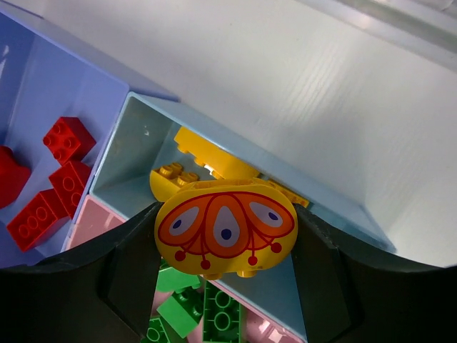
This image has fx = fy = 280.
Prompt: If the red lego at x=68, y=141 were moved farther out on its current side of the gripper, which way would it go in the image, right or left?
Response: Left

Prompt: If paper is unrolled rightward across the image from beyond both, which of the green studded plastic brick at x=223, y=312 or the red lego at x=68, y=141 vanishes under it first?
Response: The red lego

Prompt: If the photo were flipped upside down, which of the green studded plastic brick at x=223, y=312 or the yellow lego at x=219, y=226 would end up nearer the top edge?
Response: The green studded plastic brick

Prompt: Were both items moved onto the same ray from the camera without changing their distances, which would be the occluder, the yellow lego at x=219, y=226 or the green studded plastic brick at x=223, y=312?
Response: The yellow lego

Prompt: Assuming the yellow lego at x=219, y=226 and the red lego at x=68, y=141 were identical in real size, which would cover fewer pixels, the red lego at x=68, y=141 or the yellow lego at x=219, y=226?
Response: The red lego

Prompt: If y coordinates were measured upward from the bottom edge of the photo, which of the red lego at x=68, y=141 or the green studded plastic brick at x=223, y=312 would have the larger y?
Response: The red lego

